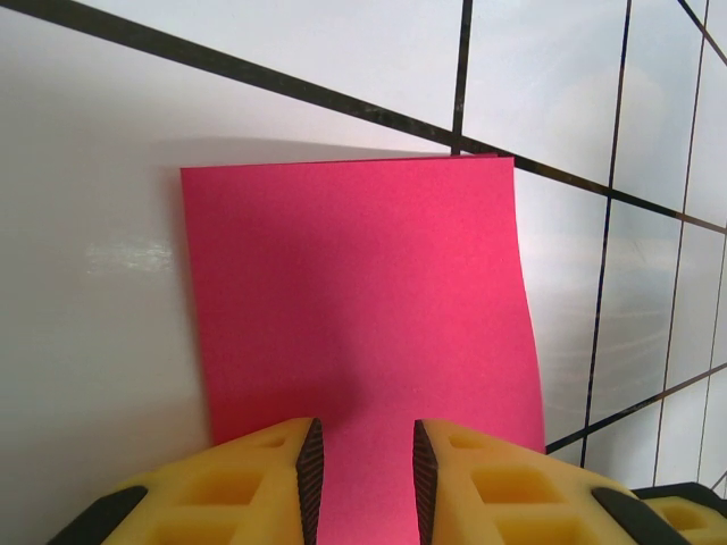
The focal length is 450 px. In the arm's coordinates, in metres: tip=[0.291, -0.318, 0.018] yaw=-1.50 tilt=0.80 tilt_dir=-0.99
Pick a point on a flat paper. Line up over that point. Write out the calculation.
Flat paper: at (365, 294)
Spot straight below the gripper: (344, 426)
Error right in the image ≈ 0.006 m
Error up in the image ≈ 0.029 m
Image right, in the arm's axes = (cos(yaw), sin(yaw)) = (cos(-1.50), sin(-1.50)) = (0.071, -0.997)
Image up, in the arm's axes = (-sin(yaw), cos(yaw)) = (0.997, 0.071)
Move = error right × image right + error up × image up = 0.006 × (0.071, -0.997) + 0.029 × (0.997, 0.071) = (0.029, -0.004) m
Target = tip + move = (0.291, -0.318) + (0.029, -0.004) = (0.320, -0.322) m
Length of the move = √(0.029² + (-0.004)²) = 0.029 m
Lined up before the move (within 0.02 m)? 0.029 ≥ 0.02, so no
